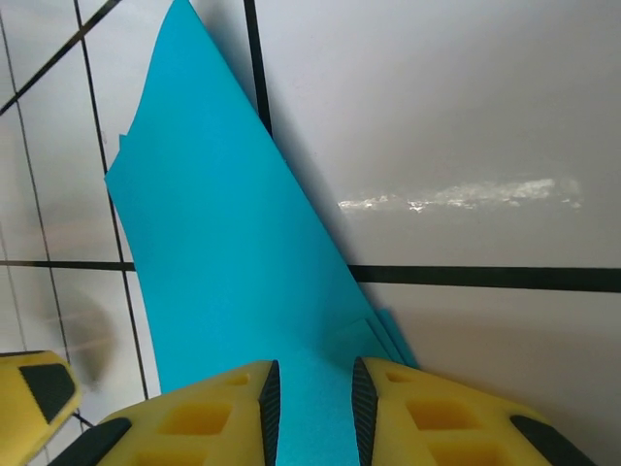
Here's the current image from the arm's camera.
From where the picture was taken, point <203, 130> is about 4 inches away.
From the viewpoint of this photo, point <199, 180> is 5 inches away.
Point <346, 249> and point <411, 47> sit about 2 inches from each other.
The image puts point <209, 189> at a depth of 5 inches.
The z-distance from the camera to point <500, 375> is 3 inches.
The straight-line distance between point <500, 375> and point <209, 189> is 4 inches.
